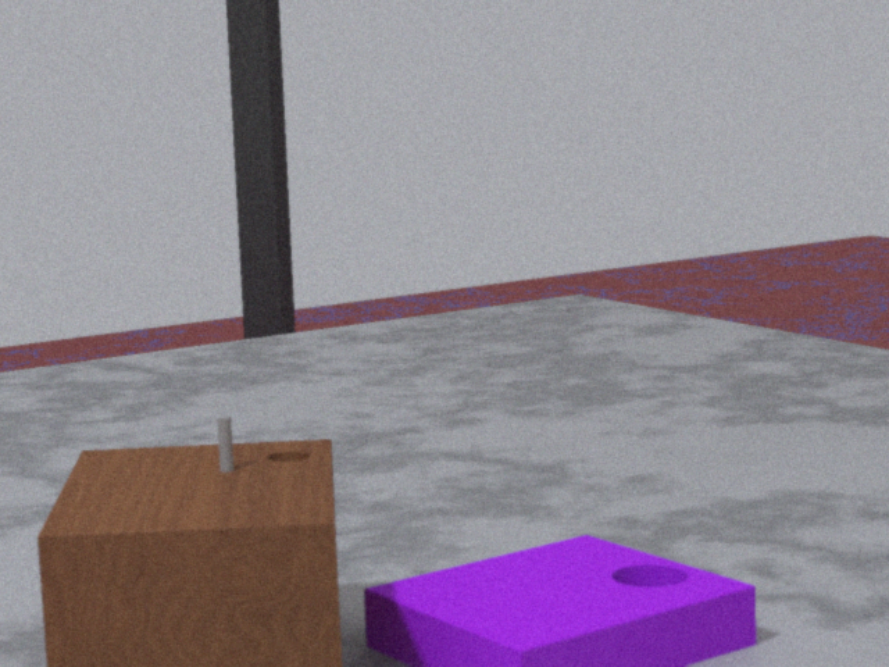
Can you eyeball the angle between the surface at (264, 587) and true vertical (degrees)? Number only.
0
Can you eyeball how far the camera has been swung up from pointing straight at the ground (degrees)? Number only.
80
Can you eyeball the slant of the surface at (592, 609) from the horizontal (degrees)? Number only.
0
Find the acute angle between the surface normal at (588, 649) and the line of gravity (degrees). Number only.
90
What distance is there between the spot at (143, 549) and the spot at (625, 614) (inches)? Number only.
6
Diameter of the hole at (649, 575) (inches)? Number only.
1
